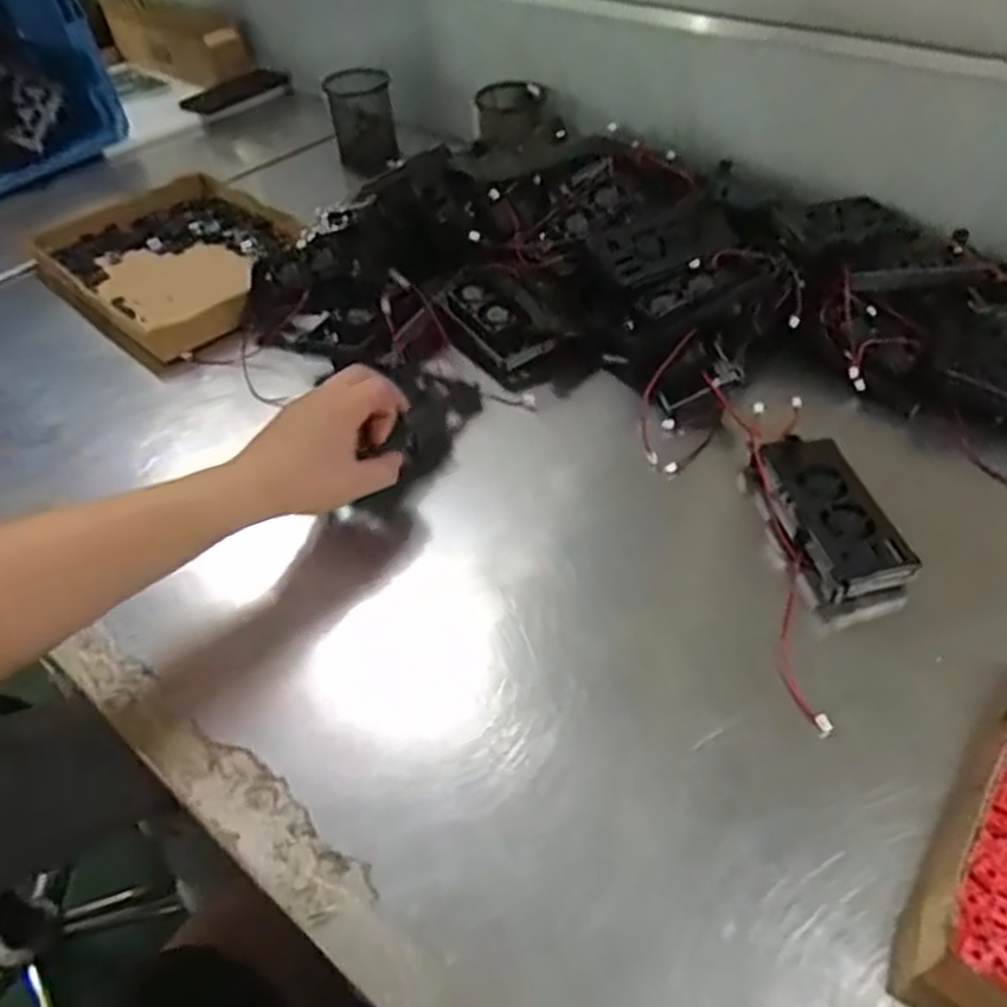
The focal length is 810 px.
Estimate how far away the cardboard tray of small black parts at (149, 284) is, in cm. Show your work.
Opposite edges: (82, 213), (234, 331)
True size ≈ 21.5 cm
Size in pixels = √((234 − 82)² + (331 − 213)²) = 192 px
Distance from the camera = focal length × true size ÷ size in pixels = 810 × 21.5 ÷ 192 = 90.7 cm
